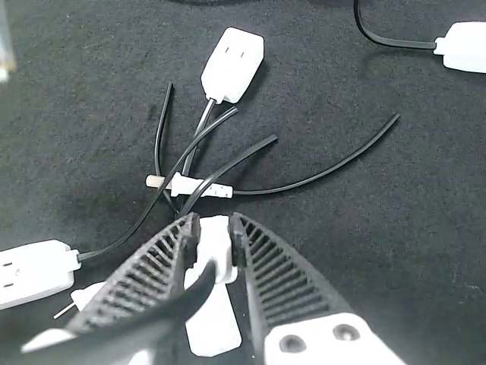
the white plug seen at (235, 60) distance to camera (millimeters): 238
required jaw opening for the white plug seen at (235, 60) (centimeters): 3.3
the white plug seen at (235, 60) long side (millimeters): 53
